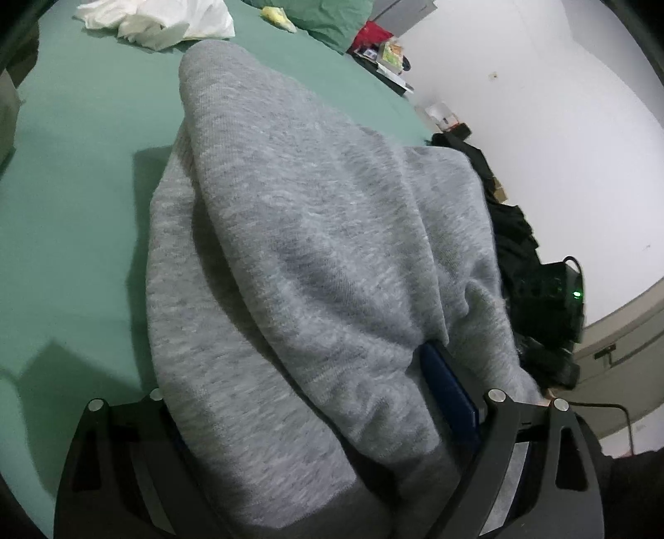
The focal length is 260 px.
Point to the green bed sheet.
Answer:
[74,199]

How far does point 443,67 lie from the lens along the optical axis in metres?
1.355

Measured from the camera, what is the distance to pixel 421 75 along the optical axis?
1442mm

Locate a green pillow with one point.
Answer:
(327,16)

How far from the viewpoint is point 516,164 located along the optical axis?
1594 mm

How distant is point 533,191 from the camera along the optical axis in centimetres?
150.2

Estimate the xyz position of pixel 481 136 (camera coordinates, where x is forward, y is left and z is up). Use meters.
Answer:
(1.809, -1.427, 1.253)

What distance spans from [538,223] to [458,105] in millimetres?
1224

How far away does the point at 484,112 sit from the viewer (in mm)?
1734

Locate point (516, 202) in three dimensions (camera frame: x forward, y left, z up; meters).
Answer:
(1.627, -1.566, 0.576)

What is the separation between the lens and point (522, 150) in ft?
5.033

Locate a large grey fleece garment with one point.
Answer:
(315, 257)

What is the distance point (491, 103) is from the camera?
1623 mm

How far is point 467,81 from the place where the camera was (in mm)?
1452
